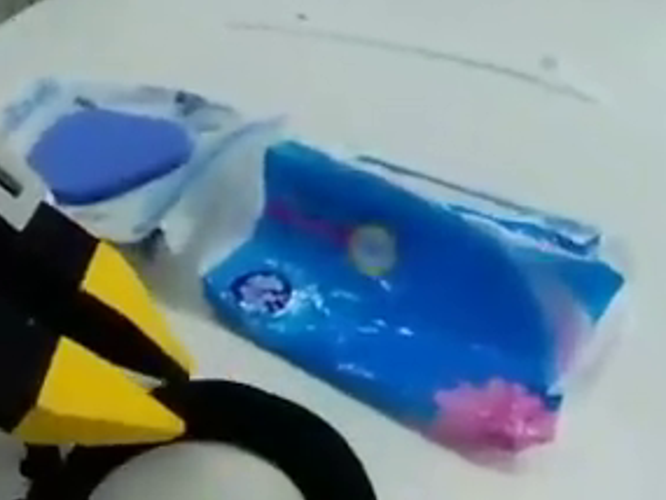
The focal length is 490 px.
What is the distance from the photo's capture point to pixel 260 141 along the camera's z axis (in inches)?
8.10

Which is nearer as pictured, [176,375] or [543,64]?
[176,375]

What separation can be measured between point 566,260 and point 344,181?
7.9cm

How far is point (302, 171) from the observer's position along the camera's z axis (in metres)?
0.172

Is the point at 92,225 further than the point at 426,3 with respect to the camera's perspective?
No

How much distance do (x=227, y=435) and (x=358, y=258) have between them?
7.7cm

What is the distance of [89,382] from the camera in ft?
0.346

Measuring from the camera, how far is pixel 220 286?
176 millimetres

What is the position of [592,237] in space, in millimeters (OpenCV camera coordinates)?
(106, -7, 183)

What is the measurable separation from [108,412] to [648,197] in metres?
0.251

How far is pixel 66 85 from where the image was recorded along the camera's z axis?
292 millimetres

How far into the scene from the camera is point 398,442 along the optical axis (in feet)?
0.464

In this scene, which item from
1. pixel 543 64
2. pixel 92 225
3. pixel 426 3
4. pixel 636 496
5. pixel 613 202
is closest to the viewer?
pixel 636 496

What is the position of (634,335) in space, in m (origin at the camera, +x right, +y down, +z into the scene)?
(0.115, 0.030, 0.162)

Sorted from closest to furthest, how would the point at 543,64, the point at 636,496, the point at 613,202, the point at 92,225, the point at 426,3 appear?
the point at 636,496 < the point at 92,225 < the point at 613,202 < the point at 543,64 < the point at 426,3

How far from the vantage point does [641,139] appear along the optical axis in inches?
9.95

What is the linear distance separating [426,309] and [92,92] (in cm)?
26.1

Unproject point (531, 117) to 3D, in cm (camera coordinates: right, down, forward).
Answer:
(11.4, -7.9, 26.4)

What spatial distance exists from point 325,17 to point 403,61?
0.353 ft

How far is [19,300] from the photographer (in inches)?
4.80

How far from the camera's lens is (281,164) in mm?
171

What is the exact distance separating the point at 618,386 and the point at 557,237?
6.6 cm
